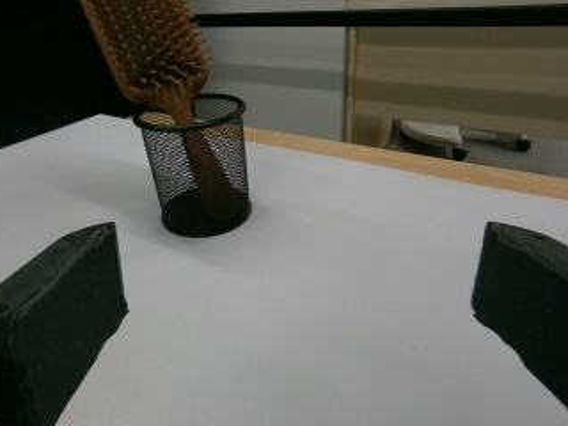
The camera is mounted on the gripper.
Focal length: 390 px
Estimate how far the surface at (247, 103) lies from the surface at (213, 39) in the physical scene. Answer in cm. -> Around 30.3 cm.
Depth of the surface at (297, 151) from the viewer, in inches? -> Around 18.4 in.
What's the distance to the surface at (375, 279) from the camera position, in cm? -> Around 27.0 cm.
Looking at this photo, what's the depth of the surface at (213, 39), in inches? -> Around 64.9 in.
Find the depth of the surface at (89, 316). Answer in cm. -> Around 7.4 cm.
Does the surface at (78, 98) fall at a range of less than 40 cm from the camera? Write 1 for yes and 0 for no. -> 0
